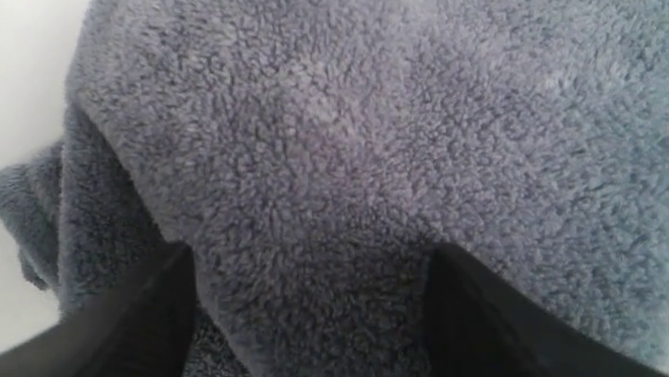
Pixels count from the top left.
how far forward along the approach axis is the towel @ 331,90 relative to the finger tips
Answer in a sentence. The forward offset of the towel @ 331,90 from the gripper's fingertips along the approach axis is 0.030 meters.
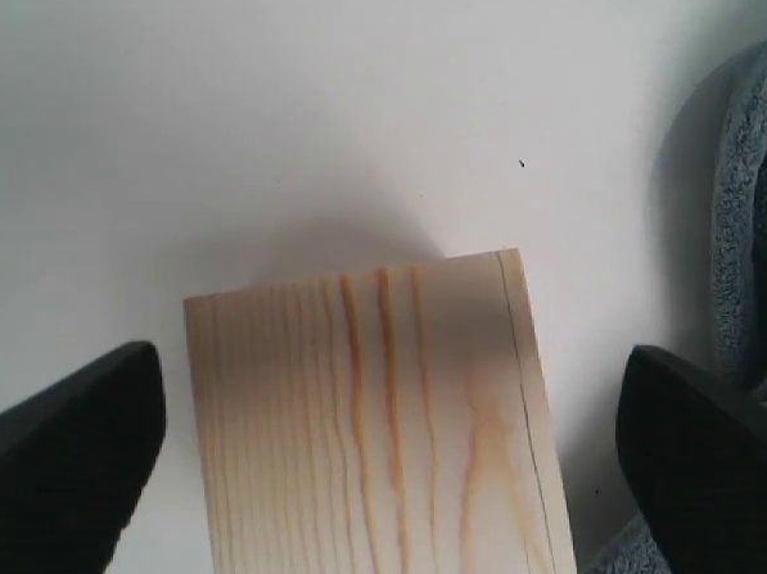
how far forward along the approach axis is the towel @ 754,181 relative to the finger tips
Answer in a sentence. The forward offset of the towel @ 754,181 from the gripper's fingertips along the approach axis is 0.105 meters.
